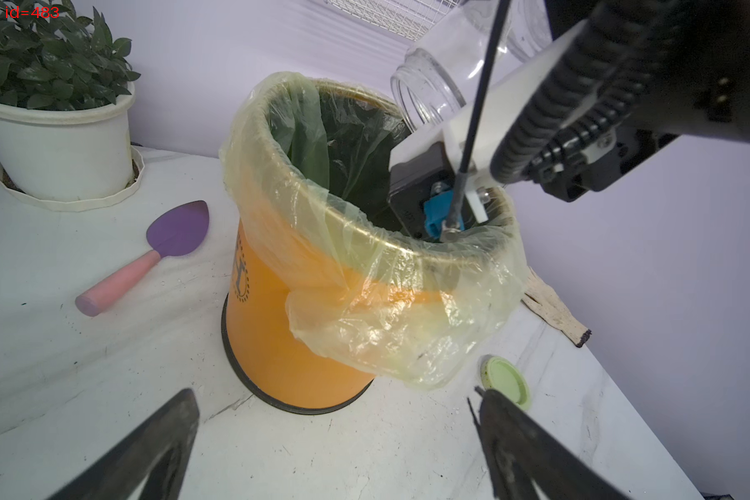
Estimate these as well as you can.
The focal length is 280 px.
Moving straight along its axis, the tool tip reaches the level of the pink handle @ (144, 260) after 24.9 centimeters.
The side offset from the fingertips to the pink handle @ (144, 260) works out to 25.3 centimeters left.
